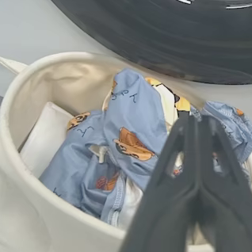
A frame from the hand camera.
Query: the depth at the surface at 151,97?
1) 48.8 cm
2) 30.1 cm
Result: 1
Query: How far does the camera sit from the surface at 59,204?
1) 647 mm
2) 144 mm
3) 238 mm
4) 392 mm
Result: 4
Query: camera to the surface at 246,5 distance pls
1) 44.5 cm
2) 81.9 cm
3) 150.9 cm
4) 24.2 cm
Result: 1
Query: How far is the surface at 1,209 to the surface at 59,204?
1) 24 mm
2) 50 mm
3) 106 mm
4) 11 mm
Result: 3
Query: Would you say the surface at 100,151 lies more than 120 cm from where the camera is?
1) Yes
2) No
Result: 2
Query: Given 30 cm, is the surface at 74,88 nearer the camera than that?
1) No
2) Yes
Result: 1
